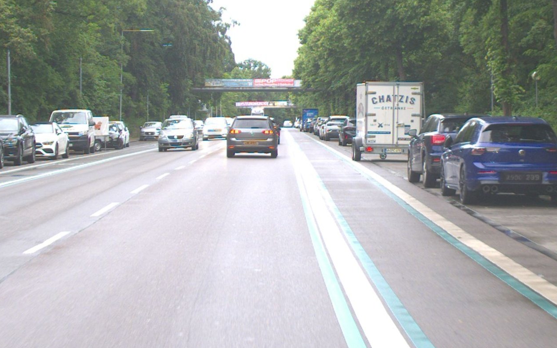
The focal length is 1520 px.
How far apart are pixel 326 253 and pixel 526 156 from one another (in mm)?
9305

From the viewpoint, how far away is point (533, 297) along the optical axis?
12.6 metres

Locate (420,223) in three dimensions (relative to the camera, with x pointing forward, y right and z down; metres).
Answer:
(19.93, 1.86, 0.65)

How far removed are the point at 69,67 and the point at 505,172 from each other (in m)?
54.7

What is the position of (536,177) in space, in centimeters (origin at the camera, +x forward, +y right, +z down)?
(2435, 414, 4)

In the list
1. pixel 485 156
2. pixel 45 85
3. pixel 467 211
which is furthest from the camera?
pixel 45 85

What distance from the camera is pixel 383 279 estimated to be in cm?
1358

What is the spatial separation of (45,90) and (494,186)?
53472 mm

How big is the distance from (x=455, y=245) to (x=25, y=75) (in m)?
52.3

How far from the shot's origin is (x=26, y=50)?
63.2 meters

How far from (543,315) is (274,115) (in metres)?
40.2

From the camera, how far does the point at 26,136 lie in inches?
1929

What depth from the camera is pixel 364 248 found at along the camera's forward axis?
16.3 metres

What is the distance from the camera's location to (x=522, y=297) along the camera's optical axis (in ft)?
40.9

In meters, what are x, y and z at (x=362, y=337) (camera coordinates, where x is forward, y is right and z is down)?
(10.34, 0.57, 1.10)

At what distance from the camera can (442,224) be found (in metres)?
19.9

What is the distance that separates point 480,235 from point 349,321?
7.91 m

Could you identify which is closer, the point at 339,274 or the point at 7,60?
the point at 339,274

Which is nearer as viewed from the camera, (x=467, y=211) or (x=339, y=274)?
(x=339, y=274)

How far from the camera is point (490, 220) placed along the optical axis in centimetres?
2088

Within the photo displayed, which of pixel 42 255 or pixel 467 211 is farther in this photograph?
pixel 467 211

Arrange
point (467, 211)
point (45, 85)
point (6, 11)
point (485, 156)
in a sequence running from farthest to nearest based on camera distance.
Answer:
point (45, 85) > point (6, 11) > point (485, 156) > point (467, 211)

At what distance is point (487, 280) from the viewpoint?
13.6 meters
